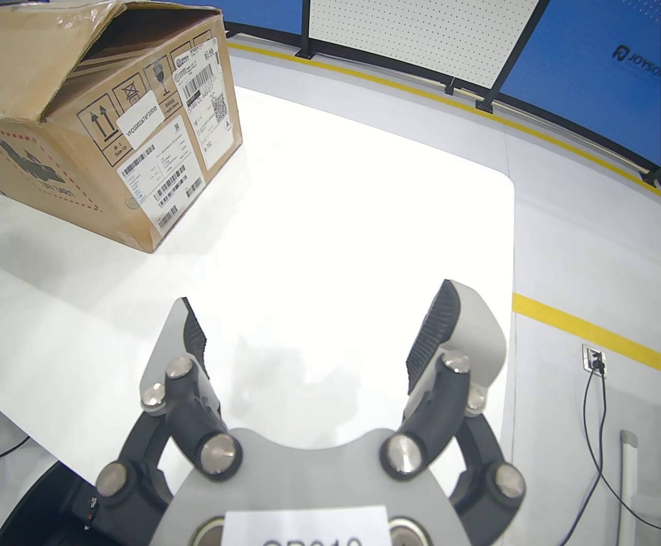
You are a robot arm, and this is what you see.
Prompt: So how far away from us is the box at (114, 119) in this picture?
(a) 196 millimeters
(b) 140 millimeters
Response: (a)

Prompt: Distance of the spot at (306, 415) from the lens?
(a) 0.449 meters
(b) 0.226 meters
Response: (b)

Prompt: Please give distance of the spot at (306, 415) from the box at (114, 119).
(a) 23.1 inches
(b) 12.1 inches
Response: (b)

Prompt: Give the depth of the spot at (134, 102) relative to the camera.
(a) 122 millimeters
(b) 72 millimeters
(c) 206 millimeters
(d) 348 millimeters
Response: (c)

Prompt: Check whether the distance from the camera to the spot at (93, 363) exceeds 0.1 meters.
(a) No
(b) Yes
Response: (b)

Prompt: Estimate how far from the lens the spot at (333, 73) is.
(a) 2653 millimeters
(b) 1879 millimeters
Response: (b)

